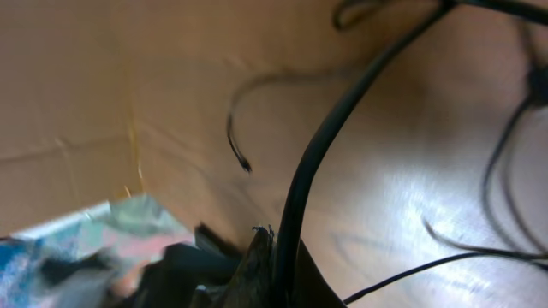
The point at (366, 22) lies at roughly 28.7 cm from the camera.
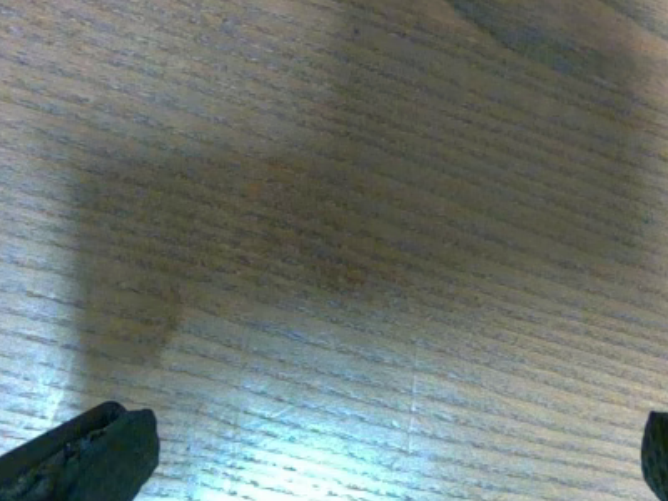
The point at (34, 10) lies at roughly 11.3 cm from the camera.
